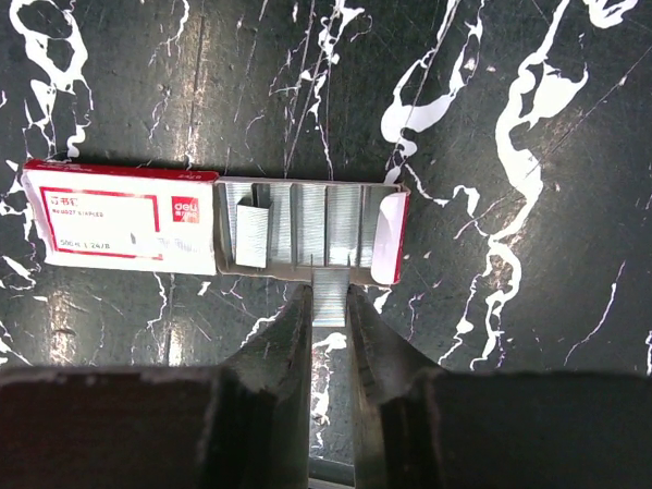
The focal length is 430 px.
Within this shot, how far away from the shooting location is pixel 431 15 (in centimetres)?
13.5

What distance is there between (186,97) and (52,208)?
6.5 cm

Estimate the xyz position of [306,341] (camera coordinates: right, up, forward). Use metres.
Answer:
(-0.004, -0.022, 0.097)

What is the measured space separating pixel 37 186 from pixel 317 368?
0.136 metres

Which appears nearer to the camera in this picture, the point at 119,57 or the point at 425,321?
the point at 119,57

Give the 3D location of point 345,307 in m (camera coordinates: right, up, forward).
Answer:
(0.006, -0.021, 0.139)

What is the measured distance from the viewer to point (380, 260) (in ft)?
0.529

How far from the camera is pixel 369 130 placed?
0.152 meters

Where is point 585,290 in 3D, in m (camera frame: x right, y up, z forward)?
(0.107, -0.019, 0.172)

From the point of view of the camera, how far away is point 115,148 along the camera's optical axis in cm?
16.3

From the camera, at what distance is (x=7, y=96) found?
0.158 metres

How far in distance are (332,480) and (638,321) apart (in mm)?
174

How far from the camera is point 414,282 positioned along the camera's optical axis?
6.98 inches

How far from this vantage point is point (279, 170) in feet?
0.529

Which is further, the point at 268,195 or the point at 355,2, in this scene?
the point at 268,195

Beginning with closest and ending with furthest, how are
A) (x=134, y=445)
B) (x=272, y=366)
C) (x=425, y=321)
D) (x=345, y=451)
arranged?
(x=134, y=445), (x=272, y=366), (x=425, y=321), (x=345, y=451)

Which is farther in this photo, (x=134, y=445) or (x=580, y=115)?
(x=580, y=115)

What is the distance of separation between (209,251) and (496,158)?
11.2 centimetres

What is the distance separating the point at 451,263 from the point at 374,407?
12.9 cm

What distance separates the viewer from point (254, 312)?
0.623 ft

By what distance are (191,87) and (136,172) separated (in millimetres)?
37

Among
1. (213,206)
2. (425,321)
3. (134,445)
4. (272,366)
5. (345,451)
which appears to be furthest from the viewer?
(345,451)

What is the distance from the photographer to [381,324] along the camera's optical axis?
0.106 metres
